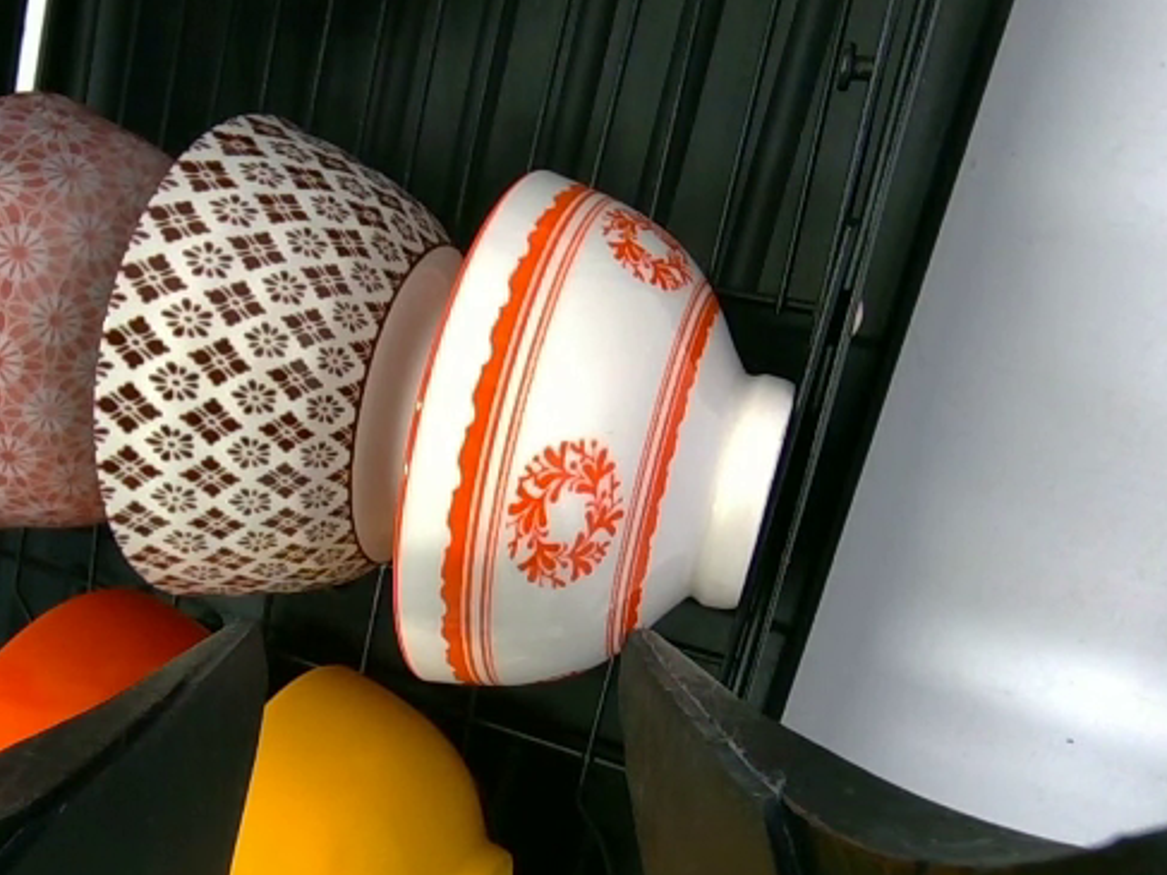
What's the minimum gripper opening that fits around the red-on-white bowl at pixel (597, 439)?
Answer:
6.8 centimeters.
How far off is the red-on-white bowl at pixel (597, 439) from whoever took this picture?
Answer:
16.3 centimeters.
